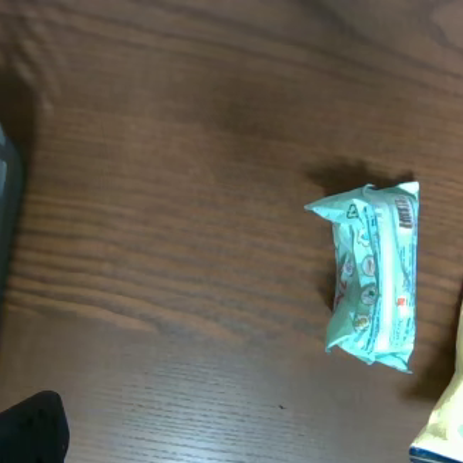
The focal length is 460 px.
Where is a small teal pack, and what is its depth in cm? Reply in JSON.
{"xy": [371, 213], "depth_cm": 28.1}
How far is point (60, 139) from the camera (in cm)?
31.5
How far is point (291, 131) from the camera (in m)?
0.325
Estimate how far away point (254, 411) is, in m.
0.312
